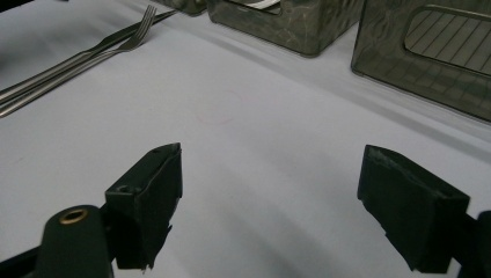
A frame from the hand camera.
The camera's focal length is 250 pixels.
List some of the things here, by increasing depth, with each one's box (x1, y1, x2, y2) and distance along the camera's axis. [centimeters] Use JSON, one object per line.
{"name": "gray translucent plastic basket", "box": [352, 0, 491, 122], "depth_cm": 20.5}
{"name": "gray translucent plastic basket", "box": [207, 0, 362, 57], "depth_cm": 21.1}
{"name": "silver table knife", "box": [0, 10, 176, 104], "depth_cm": 25.2}
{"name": "silver metal fork", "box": [0, 6, 156, 118], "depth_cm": 29.1}

